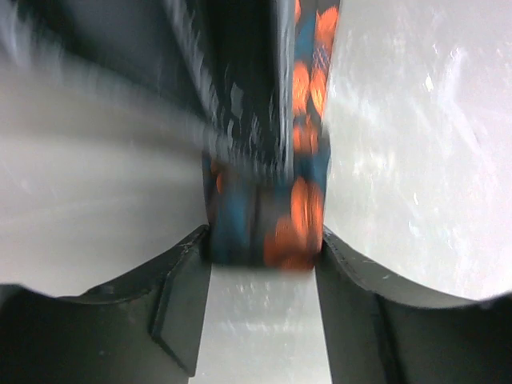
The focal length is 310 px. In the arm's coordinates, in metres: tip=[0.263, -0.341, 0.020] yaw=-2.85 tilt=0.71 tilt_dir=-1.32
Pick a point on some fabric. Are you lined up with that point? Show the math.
Fabric: pixel (266, 226)
Where the gripper would land if lowered vertically: (262, 232)
Offset right in the image ≈ 0.002 m
Offset up in the image ≈ 0.012 m
Image right, in the arm's axes = (cos(yaw), sin(yaw)) = (cos(-2.85), sin(-2.85)) = (-0.958, -0.287)
Image up, in the arm's axes = (-sin(yaw), cos(yaw)) = (0.287, -0.958)
Move = offset right × image right + offset up × image up = 0.002 × (-0.958, -0.287) + 0.012 × (0.287, -0.958) = (0.002, -0.012) m
Goal = tip + move = (0.263, -0.341) + (0.002, -0.012) = (0.265, -0.353) m
Length of the move = √(0.002² + (-0.012)²) = 0.012 m
Lined up (within 0.02 m)? 0.012 < 0.02, so yes
